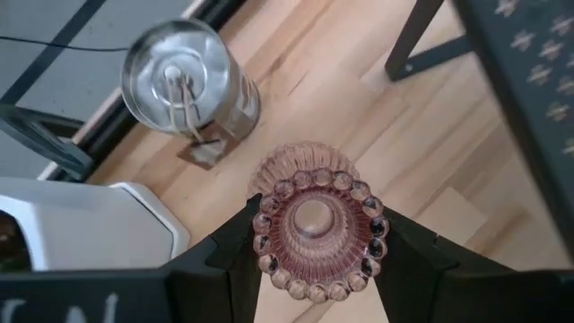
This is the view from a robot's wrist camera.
The camera's distance to the surface at column 88, row 178 comes out to twenty-eight centimetres.
Seen from the camera, the surface at column 263, row 93 lies at a depth of twenty-seven centimetres.
In terms of distance to the camera, between the surface at column 409, row 195 and the surface at column 131, row 101 the larger belongs to the surface at column 409, row 195.
The surface at column 389, row 97 sits twenty-six centimetres from the camera.
In camera coordinates, the surface at column 273, row 144 has a depth of twenty-seven centimetres.
The distance of the surface at column 25, row 184 from the surface at column 273, row 144 is about seventeen centimetres.
From the look of it, the surface at column 25, row 184 is sixteen centimetres from the camera.
